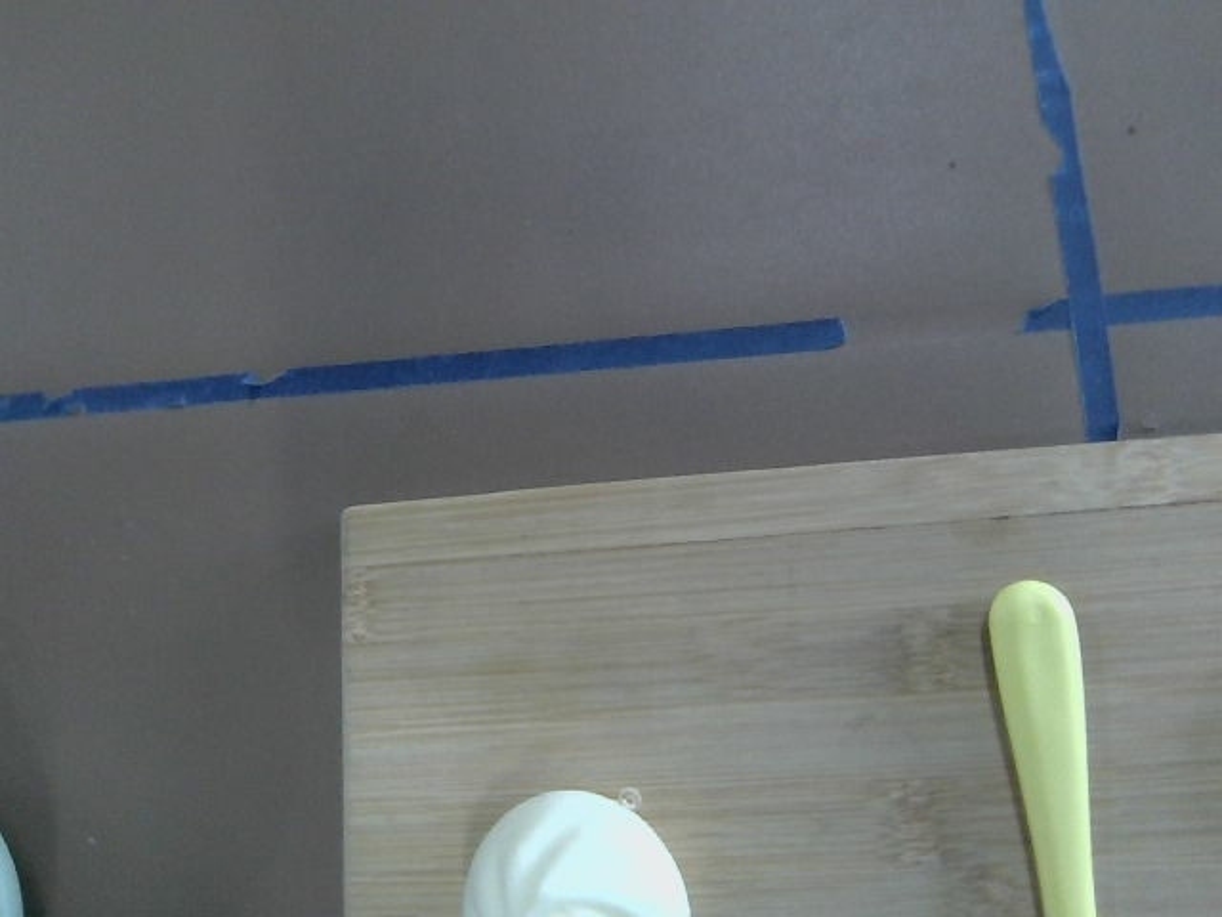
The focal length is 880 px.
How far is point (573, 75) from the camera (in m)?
0.30
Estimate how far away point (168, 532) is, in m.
0.30
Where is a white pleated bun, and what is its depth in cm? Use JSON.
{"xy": [573, 862], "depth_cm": 22.0}
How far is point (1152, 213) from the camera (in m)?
0.27
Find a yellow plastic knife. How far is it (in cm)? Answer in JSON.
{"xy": [1041, 744], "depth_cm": 23.0}
